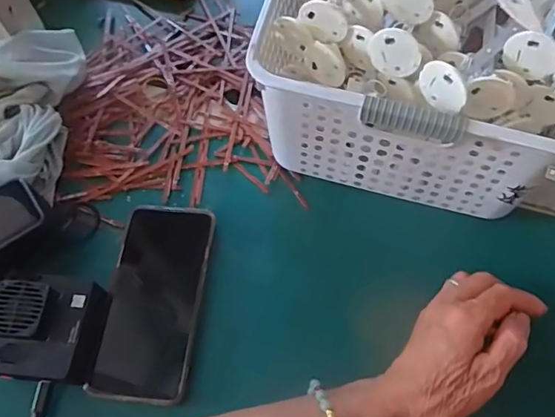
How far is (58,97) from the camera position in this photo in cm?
50.0

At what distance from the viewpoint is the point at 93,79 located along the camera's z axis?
52.2 cm

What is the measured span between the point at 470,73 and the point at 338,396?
0.243 meters

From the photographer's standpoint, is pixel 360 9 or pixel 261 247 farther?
pixel 261 247

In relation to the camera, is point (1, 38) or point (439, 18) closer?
point (439, 18)

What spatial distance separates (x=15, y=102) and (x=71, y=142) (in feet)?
0.190

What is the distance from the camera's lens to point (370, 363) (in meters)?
0.399

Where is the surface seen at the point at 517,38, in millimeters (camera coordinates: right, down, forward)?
(170, -120, 354)

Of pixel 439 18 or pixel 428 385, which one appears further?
pixel 439 18

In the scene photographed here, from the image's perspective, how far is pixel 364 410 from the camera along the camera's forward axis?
32.7cm

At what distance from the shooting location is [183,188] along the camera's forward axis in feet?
1.556

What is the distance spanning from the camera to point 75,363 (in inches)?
15.01

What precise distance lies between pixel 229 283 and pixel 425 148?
0.635 ft

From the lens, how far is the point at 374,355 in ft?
1.321

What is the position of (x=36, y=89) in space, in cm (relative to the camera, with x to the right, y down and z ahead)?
(-22.6, -11.2, 48.4)

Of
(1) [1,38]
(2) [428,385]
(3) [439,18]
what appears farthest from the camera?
(1) [1,38]

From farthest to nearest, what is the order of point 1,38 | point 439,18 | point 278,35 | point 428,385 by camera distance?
point 1,38, point 278,35, point 439,18, point 428,385

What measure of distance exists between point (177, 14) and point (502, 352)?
0.498 metres

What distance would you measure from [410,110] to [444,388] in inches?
7.89

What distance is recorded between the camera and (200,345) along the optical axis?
39.9cm

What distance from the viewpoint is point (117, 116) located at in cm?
50.9

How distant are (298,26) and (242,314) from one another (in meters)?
0.235

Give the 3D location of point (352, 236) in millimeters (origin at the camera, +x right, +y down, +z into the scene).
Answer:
(68, 25, 452)
